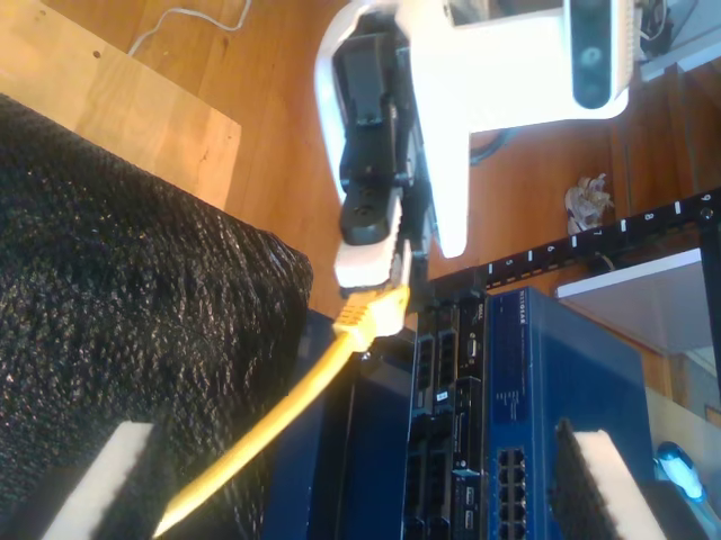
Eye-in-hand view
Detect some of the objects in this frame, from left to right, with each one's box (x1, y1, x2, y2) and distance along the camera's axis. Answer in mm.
light wooden board: [0, 0, 241, 209], 681 mm
black plastic sheet: [0, 96, 312, 538], 570 mm
blue network switch: [487, 288, 653, 540], 604 mm

